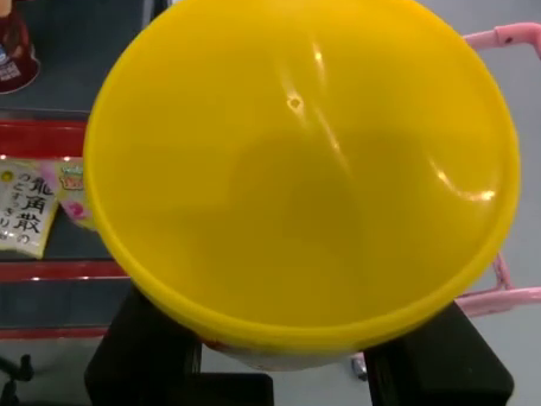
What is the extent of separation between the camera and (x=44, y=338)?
1.021m

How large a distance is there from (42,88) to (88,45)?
6.8cm

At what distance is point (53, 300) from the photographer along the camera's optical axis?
1008 millimetres

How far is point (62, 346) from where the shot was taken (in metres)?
1.031

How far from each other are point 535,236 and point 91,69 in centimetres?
181.2

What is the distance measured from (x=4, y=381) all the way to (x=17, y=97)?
958mm

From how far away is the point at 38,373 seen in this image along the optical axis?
99.3 cm

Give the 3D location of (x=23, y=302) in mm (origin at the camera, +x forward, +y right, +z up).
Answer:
(991, -662, -266)

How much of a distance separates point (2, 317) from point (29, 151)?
860 millimetres

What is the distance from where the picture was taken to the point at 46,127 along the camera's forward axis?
33.6 cm

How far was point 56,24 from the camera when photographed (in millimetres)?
380

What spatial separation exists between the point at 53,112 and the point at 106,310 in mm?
827

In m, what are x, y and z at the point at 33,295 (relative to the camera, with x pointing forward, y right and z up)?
(1.002, -0.639, -0.249)

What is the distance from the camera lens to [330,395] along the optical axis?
3.861 feet

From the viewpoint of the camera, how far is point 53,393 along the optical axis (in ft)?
3.246

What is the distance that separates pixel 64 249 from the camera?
27.05 inches

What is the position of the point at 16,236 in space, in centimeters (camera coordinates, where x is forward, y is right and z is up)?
(66.0, -45.4, -6.1)

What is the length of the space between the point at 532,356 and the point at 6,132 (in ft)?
5.451
